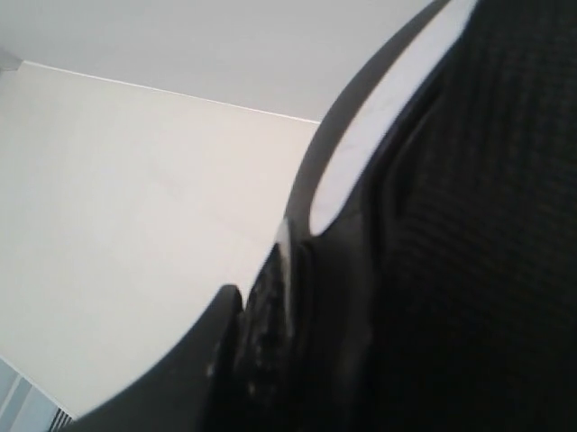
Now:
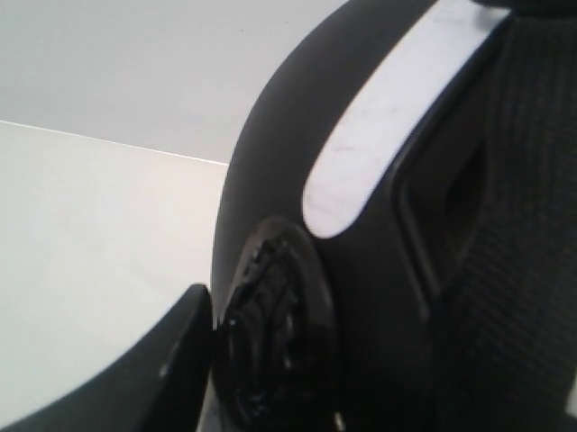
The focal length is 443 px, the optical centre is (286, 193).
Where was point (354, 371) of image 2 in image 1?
on the gripper
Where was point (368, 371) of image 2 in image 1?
on the gripper
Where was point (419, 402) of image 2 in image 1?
on the gripper
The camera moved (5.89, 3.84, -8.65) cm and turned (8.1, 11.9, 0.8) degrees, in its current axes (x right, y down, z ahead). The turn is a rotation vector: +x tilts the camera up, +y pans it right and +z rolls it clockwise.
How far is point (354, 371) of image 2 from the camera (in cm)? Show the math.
Same point in image 1: it moves with the camera, so can't triangulate
Depth by eye ~ 6.8 cm
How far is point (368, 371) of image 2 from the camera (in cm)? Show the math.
Same point in image 1: it moves with the camera, so can't triangulate
Depth by eye ~ 6.6 cm
